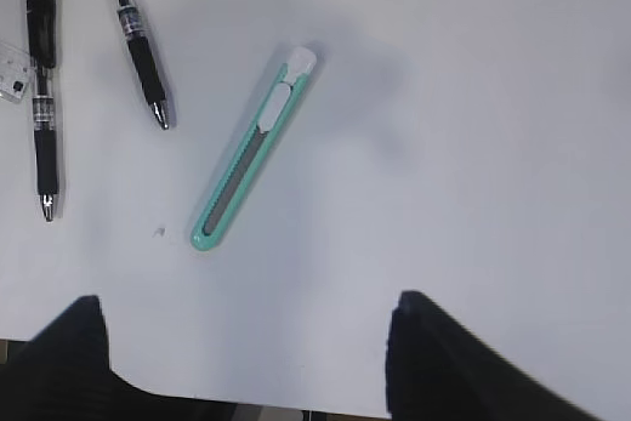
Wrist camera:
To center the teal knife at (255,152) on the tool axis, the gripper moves 1 centimeter to the right and 5 centimeters down.
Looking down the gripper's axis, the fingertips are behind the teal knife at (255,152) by 21 centimeters.
